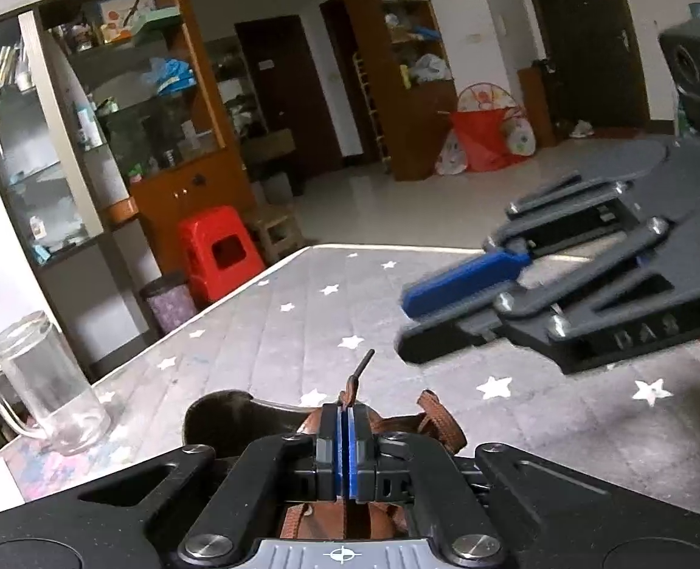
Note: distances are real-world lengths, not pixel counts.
(1) Distance, the point at 687,330 to the point at 186,491? Roughly is fine. Answer in a sentence.
Solution: The Euclidean distance from the point at 687,330 to the point at 186,491 measures 13 centimeters.
(2) Are the camera and the point at 120,383 less than 89 centimeters apart? (yes/no)
Solution: Yes
(3) If I'm looking through this camera, how far away is the point at 186,491? Roughly is fine. Tell me briefly.
Solution: The depth of the point at 186,491 is 8 centimeters.
(4) what is distance of the point at 642,103 to the camera
Roughly is fine. Answer in a sentence.
Solution: The camera's distance to the point at 642,103 comes out to 344 centimeters.
(5) If I'm looking through this camera, how far away is the point at 541,200? Roughly is fine. Answer in a sentence.
Solution: Judging by eye, the point at 541,200 is 19 centimeters from the camera.
(6) What's the camera's distance to the point at 687,330? Roughly is fine. Answer in a sentence.
Solution: Relative to the camera, the point at 687,330 sits at a depth of 10 centimeters.
